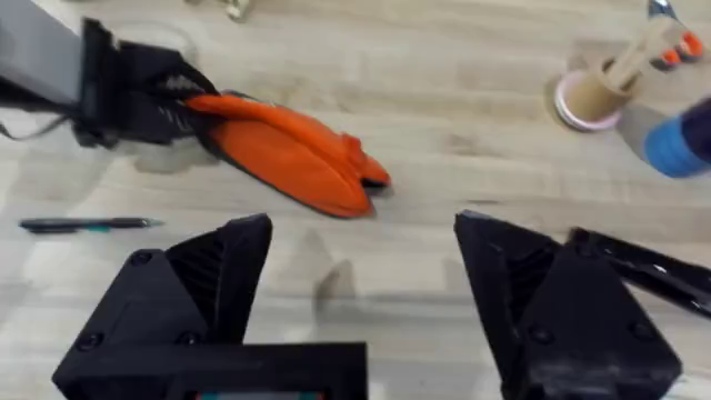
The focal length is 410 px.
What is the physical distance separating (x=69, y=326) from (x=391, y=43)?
489 millimetres

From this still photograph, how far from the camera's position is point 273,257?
0.449 metres

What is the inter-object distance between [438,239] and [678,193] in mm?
302

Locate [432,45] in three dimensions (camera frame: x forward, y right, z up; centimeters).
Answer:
(53.1, 9.5, 19.5)

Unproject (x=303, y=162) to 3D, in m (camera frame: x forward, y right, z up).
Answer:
(0.401, -0.056, 0.031)

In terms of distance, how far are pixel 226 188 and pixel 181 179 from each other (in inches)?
2.06

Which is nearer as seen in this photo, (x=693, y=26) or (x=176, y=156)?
(x=176, y=156)

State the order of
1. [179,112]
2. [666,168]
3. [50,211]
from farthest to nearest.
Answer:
[666,168], [50,211], [179,112]

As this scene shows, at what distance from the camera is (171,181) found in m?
0.466

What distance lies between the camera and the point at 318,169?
1.305 ft

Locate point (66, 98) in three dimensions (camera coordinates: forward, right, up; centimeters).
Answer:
(32.3, -23.4, 7.6)

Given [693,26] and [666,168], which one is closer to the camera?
[666,168]

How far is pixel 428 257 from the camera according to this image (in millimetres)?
457

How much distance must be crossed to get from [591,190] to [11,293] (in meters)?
0.655

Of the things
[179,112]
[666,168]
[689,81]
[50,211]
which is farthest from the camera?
[689,81]

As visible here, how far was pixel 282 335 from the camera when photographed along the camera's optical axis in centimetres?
42.8

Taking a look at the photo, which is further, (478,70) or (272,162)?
(478,70)

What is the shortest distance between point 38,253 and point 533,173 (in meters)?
0.565

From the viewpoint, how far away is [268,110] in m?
0.391

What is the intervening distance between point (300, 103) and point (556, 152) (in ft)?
1.047

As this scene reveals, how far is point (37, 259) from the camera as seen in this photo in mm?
436

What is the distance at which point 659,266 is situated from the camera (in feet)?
1.416

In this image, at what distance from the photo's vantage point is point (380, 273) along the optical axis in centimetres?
45.0
